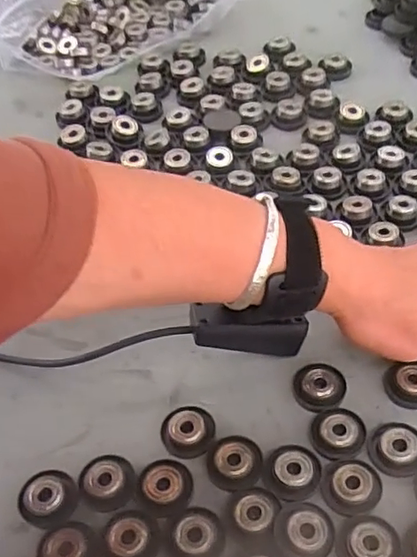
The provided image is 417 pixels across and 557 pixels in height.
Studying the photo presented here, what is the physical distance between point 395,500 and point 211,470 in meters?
0.106

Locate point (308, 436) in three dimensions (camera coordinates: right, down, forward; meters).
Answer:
(0.060, 0.095, 0.315)

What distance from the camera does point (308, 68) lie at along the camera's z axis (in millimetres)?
567

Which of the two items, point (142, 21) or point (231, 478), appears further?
point (142, 21)

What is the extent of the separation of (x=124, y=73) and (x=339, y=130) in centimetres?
22.9

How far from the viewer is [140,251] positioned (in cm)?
24.5

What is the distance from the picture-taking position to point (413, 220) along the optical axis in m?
0.426

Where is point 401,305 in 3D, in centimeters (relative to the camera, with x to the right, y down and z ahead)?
(10.9, 1.7, 30.6)

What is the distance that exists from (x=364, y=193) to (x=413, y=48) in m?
0.224

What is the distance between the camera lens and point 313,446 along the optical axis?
30.9 cm

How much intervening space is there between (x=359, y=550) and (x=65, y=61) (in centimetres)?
55.0

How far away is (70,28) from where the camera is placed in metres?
0.653

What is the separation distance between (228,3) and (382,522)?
0.536m

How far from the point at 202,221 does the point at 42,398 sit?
176 millimetres

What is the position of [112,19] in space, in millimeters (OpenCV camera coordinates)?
(-98, -261, 652)

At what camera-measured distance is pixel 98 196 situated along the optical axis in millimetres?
237

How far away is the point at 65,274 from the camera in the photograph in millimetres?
229

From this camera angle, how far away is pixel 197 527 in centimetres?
27.5

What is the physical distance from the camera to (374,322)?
306 millimetres
